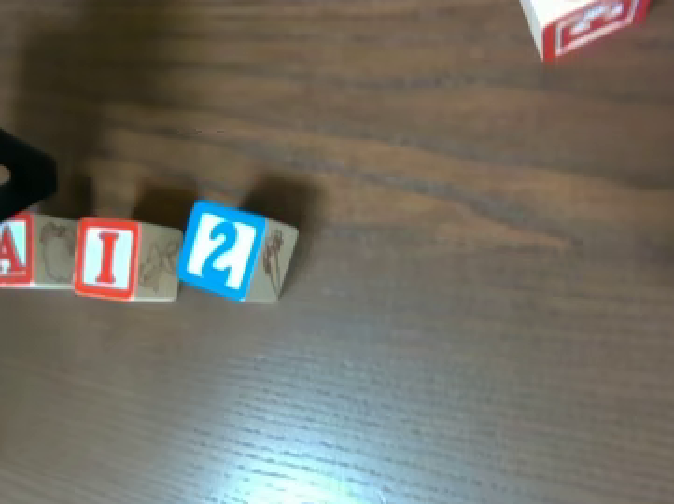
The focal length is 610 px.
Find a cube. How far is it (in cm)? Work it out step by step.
Pixel: (127, 251)
Opposite edges: (125, 299), (130, 221)
Size in the image = √((130 − 125)² + (299 − 221)²) = 78 px
Physical size ≈ 2.9 cm
Distance = focal length × physical size ÷ size in the image = 610 × 2.9 ÷ 78 = 22.7 cm
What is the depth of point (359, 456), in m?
0.225
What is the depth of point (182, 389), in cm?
25.5
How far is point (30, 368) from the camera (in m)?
0.289
